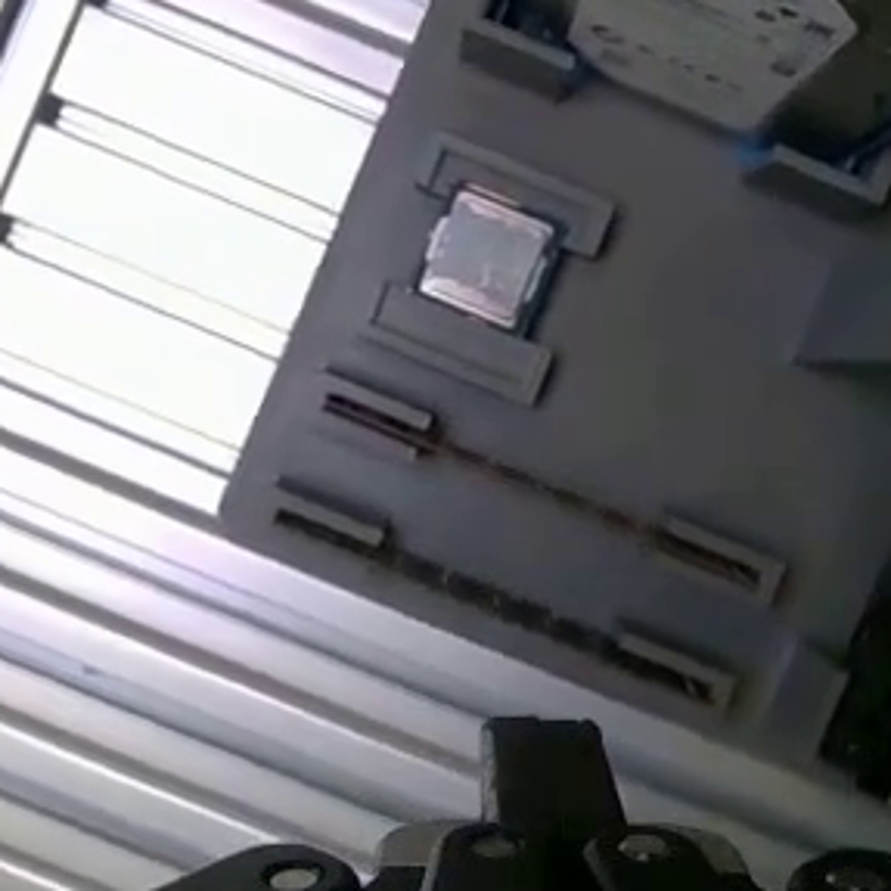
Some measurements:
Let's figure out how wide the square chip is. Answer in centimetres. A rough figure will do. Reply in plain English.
About 3 centimetres, judging by the image.

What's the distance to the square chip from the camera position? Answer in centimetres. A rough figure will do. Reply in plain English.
The depth is 36 centimetres.

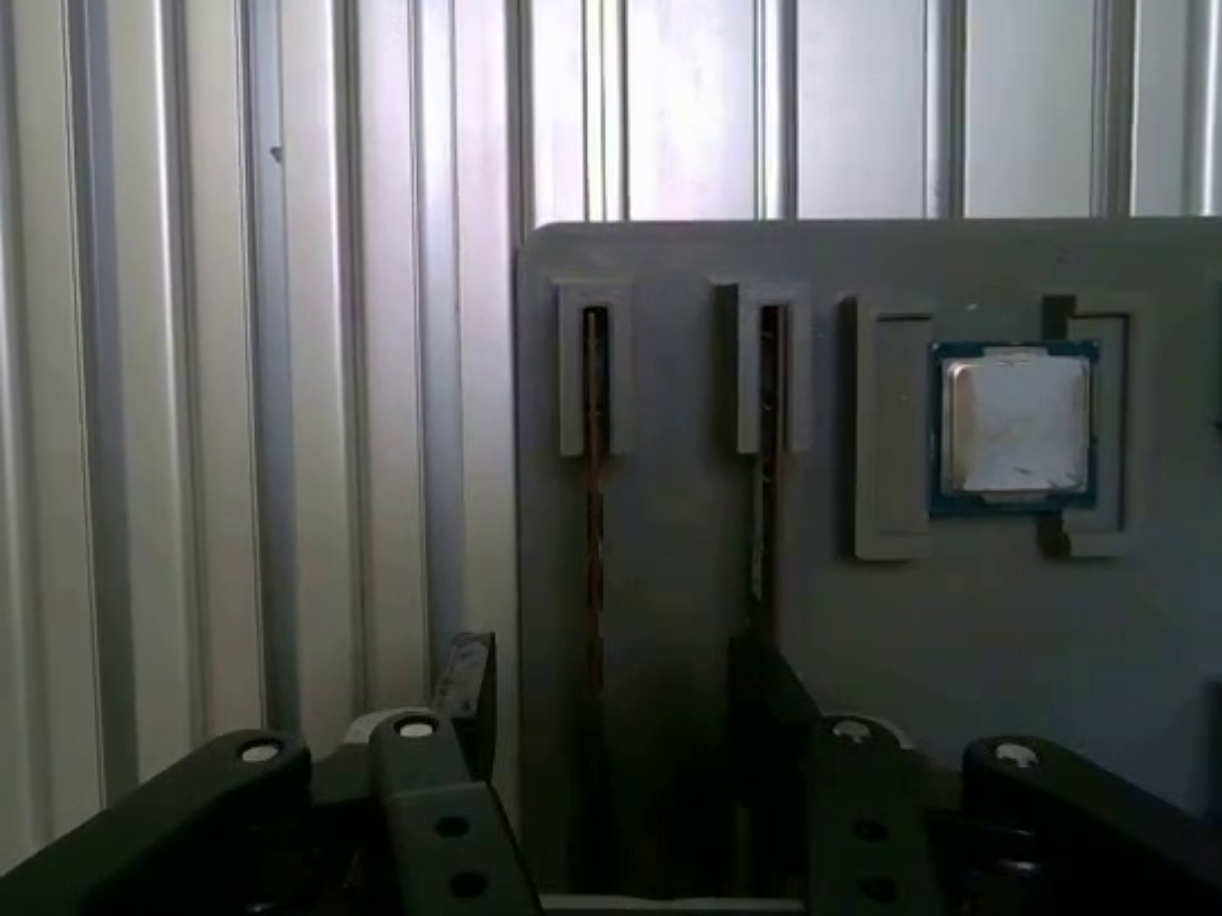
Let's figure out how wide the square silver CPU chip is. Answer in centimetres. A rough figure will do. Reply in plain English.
About 3 centimetres, judging by the image.

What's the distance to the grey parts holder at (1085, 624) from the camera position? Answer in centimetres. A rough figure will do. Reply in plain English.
The depth is 20 centimetres.

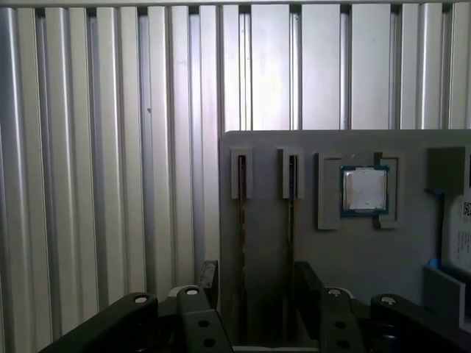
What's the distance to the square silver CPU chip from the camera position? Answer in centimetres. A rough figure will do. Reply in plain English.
The depth is 21 centimetres.

